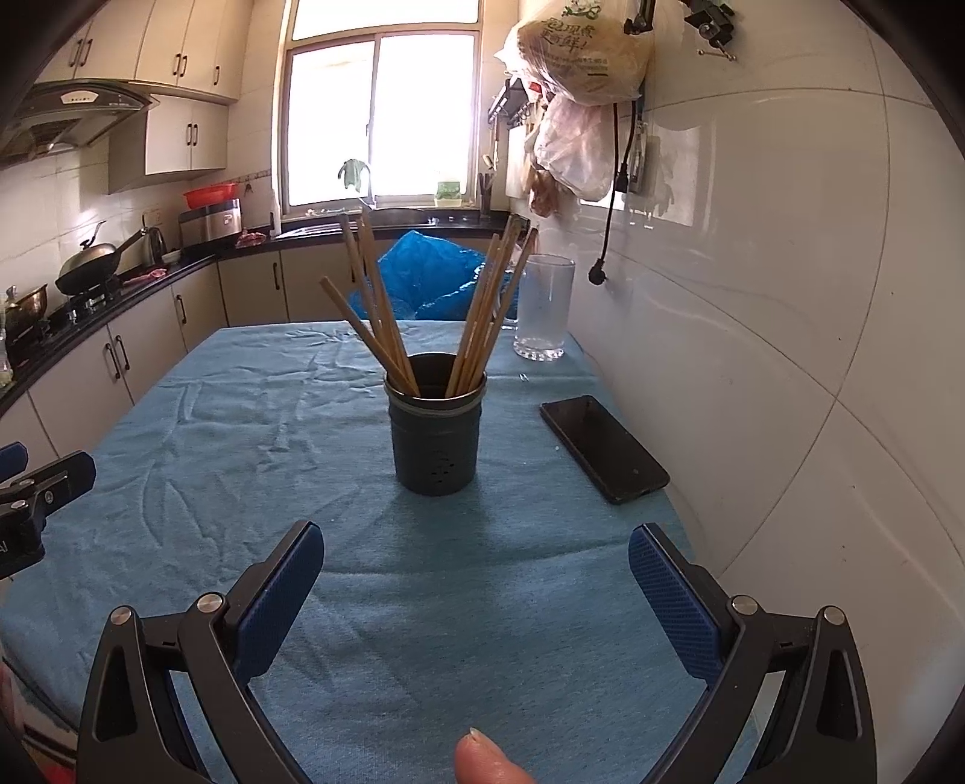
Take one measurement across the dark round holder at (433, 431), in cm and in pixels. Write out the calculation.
Physical span ≈ 12.3 cm
Edges: (435, 353), (435, 496)
Span in the image = 496 - 353 = 143 px
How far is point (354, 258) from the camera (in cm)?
25.8
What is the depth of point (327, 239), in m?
1.338
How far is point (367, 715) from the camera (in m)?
0.157
